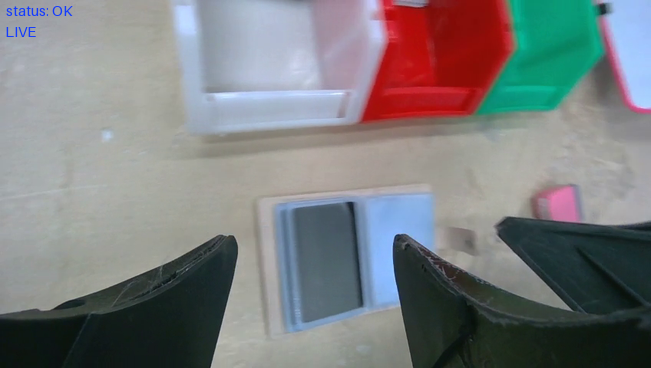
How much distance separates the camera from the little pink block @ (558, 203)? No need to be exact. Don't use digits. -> Three hundred fifty-eight millimetres.
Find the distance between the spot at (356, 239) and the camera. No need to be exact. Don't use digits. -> Two hundred sixty-nine millimetres.
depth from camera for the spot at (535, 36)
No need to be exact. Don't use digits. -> Three hundred thirty-seven millimetres.
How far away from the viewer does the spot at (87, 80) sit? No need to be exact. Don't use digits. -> Two hundred six millimetres.
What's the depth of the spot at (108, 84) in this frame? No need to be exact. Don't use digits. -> Two hundred ten millimetres.
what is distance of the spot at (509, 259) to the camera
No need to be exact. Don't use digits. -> Three hundred forty-eight millimetres.
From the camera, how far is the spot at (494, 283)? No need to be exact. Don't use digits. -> Three hundred thirty-seven millimetres.
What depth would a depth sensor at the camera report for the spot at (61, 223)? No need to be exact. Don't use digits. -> One hundred ninety-six millimetres.
